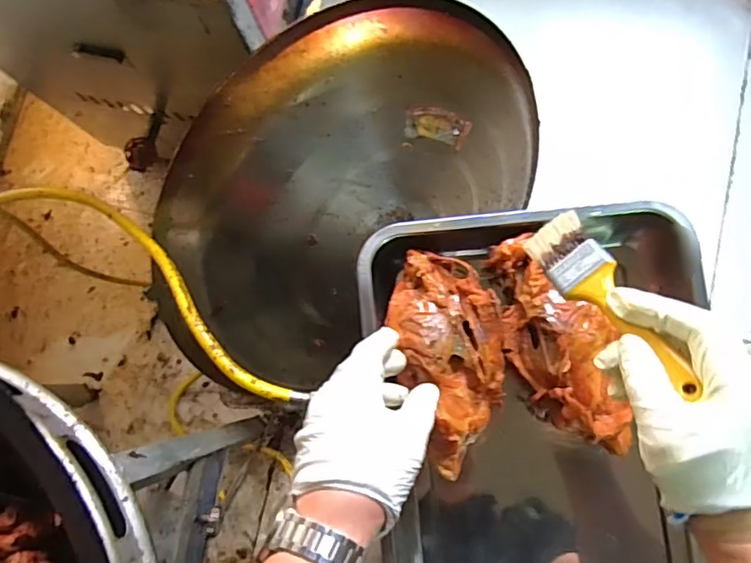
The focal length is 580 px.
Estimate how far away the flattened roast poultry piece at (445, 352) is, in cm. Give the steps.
Edges: (435, 253), (452, 481)
True size across the view ≈ 19.5 cm
Size in the image = √((452 − 435)² + (481 − 253)²) = 229 px
Depth = focal length × true size / size in the image = 580 × 19.5 / 229 = 49.4 cm
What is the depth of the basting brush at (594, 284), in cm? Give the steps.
Edges: (545, 224), (690, 401)
True size across the view ≈ 15.9 cm
Size in the image = √((690 − 545)² + (401 − 224)²) = 229 px
Depth = focal length × true size / size in the image = 580 × 15.9 / 229 = 40.3 cm
